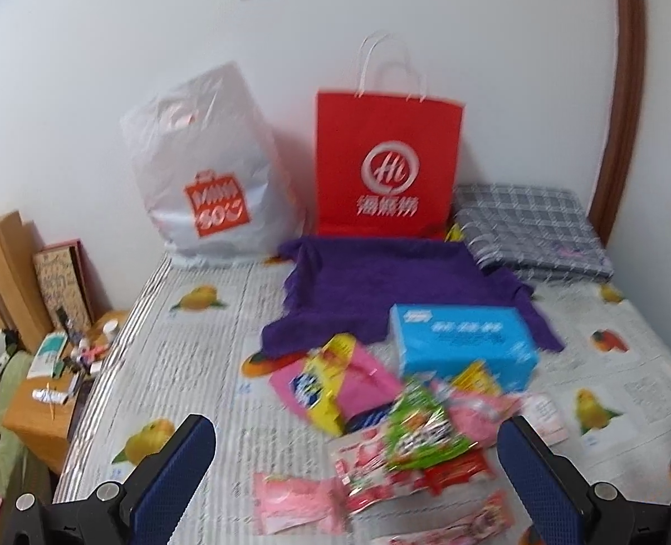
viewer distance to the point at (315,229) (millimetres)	619
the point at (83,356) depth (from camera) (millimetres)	579
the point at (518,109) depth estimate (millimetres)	585
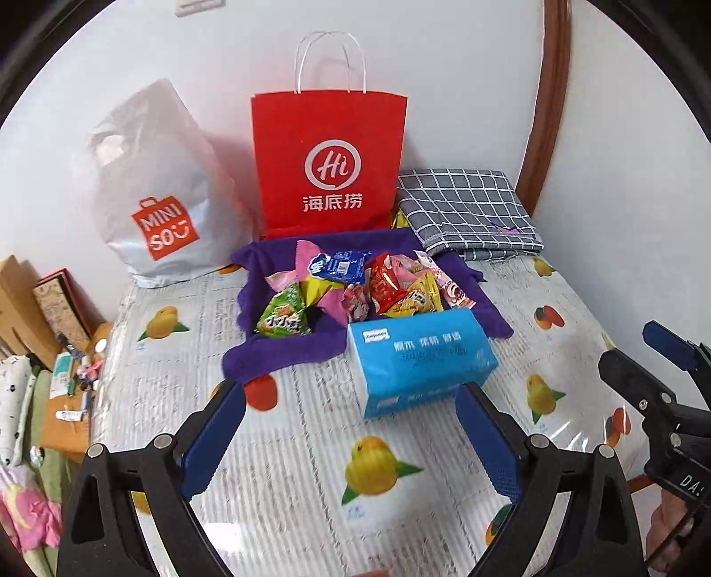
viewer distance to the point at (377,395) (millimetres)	243
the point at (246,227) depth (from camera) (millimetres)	423
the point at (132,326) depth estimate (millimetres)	332
